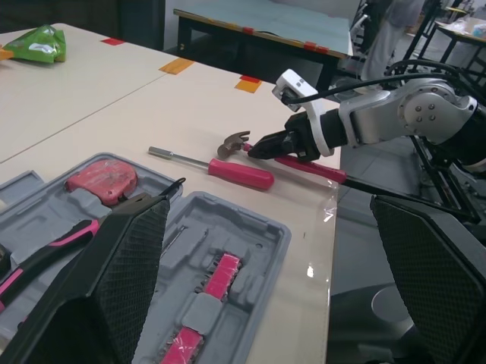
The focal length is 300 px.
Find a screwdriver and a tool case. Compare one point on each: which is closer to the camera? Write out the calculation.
Screwdriver: at (248, 176), depth: about 38.2 cm
Tool case: at (213, 234), depth: about 29.7 cm
Comparison: 29.7 < 38.2
Closer to the camera: tool case
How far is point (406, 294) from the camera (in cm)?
8.2
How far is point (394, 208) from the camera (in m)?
0.090
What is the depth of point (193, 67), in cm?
71.7
